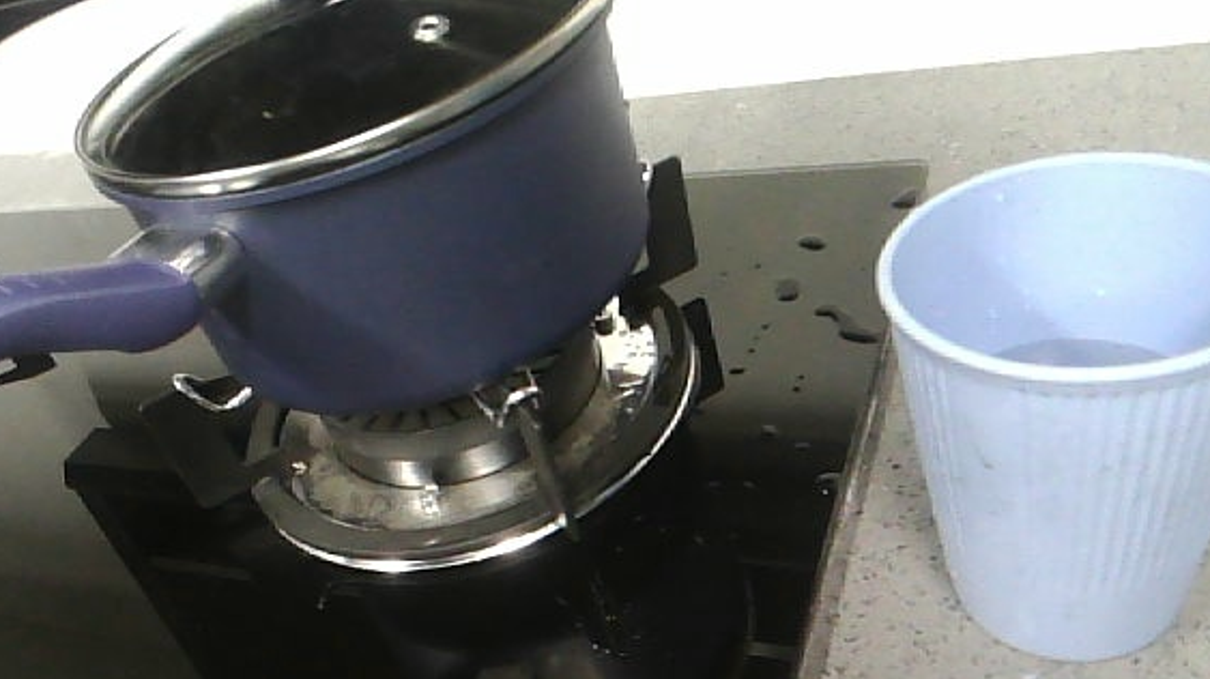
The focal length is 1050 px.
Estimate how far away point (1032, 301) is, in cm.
26.6
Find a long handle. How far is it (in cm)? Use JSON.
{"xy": [130, 304], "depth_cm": 26.5}
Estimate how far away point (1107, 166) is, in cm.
24.6
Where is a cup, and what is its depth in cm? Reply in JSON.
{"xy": [1056, 289], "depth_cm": 26.3}
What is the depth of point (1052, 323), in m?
0.268
